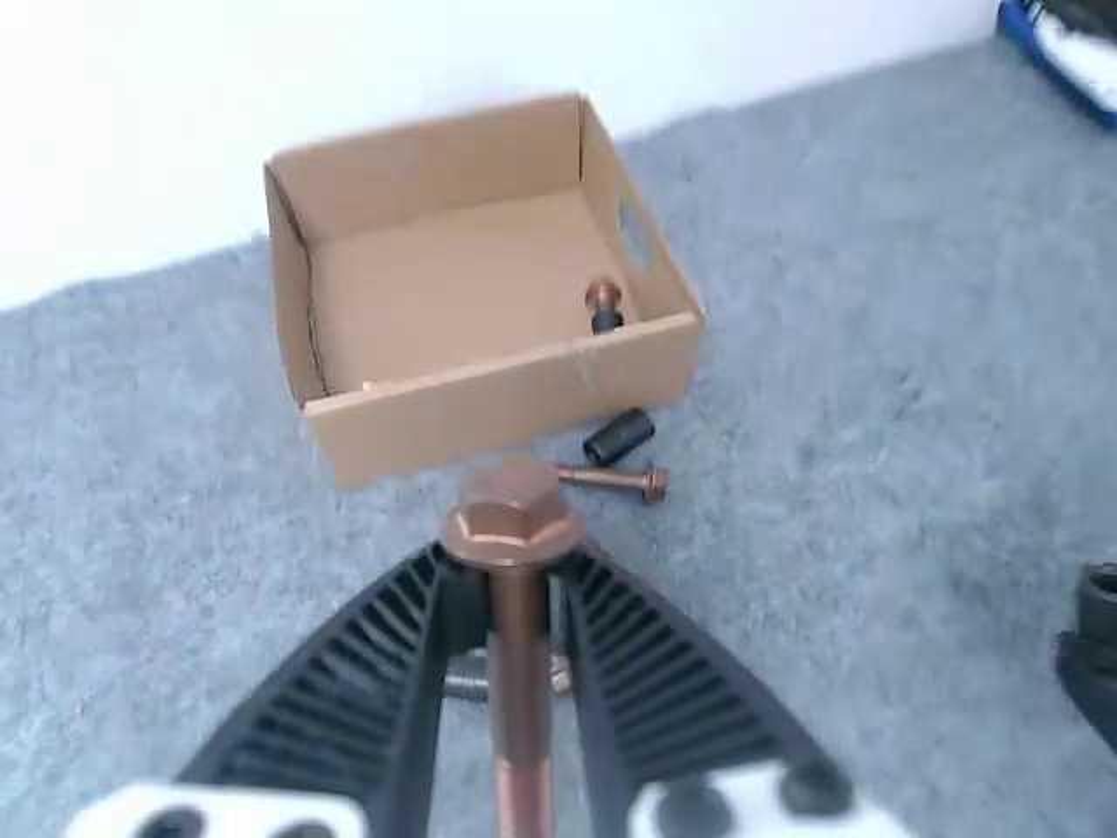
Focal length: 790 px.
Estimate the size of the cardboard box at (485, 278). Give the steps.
True size ≈ 20.0 cm
Edges: (278, 326), (662, 239)
Size in pixels = √((662 − 278)² + (326 − 239)²) = 394 px
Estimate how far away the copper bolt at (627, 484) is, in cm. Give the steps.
True size ≈ 4.5 cm
Edges: (576, 483), (667, 485)
Size in pixels = √((667 − 576)² + (485 − 483)²) = 91 px
Depth = focal length × true size ÷ size in pixels = 790 × 4.5 ÷ 91 = 39.1 cm
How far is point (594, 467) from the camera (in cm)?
40.2
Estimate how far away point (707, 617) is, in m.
0.359
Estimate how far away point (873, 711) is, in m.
0.336
